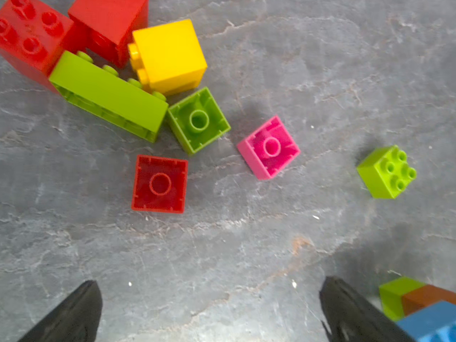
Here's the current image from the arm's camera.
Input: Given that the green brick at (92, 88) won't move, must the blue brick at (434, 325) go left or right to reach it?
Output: Left.
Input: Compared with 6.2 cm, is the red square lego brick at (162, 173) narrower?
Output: Yes.
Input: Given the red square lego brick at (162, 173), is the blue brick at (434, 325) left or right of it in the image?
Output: Right.
